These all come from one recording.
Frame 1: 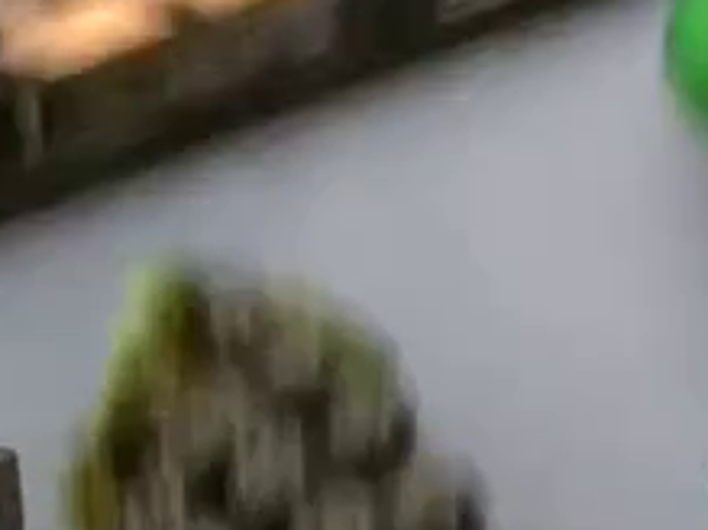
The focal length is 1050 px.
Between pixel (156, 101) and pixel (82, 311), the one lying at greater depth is pixel (156, 101).
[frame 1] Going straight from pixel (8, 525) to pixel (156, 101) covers 236 mm.
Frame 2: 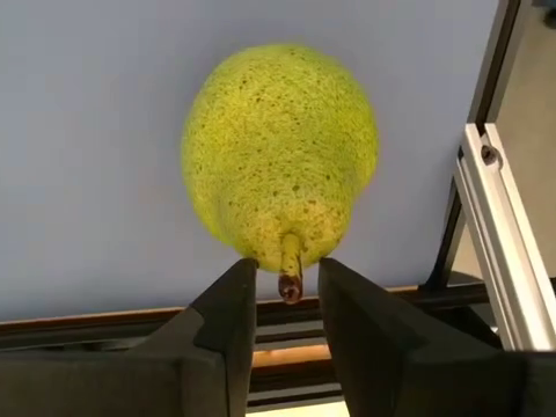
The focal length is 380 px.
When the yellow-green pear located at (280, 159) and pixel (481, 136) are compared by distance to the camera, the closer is the yellow-green pear located at (280, 159).
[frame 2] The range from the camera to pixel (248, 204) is 117 mm.
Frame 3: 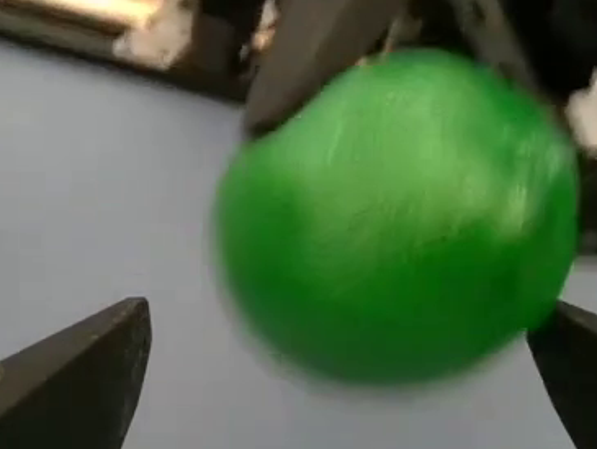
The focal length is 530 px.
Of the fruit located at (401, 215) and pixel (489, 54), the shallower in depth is the fruit located at (401, 215).
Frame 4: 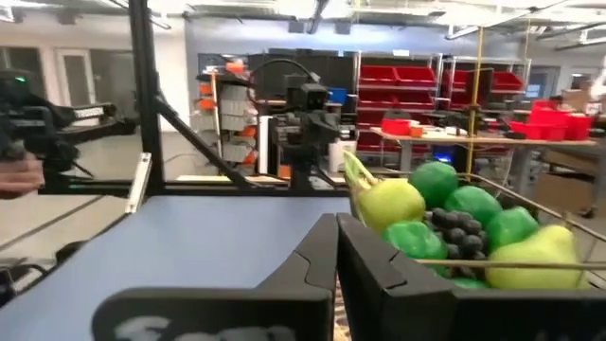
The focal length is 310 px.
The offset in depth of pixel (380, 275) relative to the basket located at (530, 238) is -232 mm.
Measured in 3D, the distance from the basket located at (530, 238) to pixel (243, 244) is 392 mm.
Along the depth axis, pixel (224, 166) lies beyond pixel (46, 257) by 321 mm.
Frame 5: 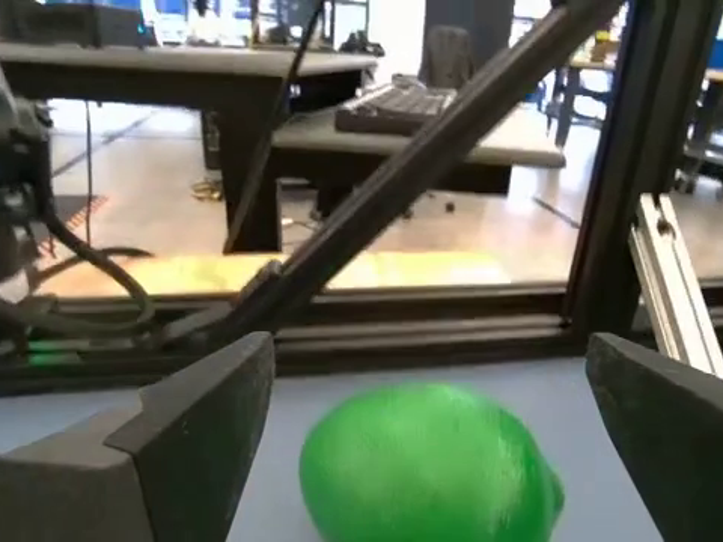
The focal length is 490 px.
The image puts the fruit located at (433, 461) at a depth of 136 mm.
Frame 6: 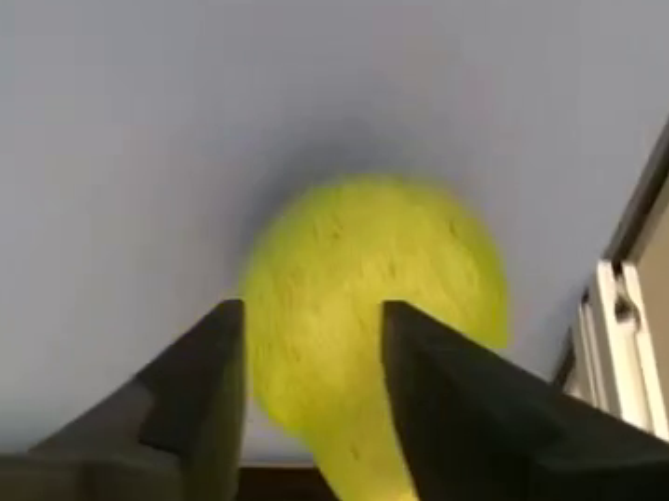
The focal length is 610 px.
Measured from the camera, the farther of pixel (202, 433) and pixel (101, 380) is pixel (101, 380).
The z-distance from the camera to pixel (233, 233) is 203 mm.
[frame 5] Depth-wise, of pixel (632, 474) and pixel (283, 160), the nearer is pixel (632, 474).
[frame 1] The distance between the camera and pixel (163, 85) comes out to 333 mm.
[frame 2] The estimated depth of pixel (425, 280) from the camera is 260 mm.
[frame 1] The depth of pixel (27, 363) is 259 mm.
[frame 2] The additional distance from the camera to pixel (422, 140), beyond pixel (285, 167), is 96 mm.
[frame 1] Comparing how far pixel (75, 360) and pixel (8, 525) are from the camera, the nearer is pixel (8, 525).
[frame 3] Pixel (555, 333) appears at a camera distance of 96 mm.
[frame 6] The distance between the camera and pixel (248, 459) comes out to 255 mm.
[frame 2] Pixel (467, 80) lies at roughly 203 mm from the camera.
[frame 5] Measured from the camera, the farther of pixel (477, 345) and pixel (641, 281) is pixel (477, 345).
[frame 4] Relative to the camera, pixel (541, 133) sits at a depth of 2270 mm.
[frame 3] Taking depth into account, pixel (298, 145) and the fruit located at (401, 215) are 21 mm apart.
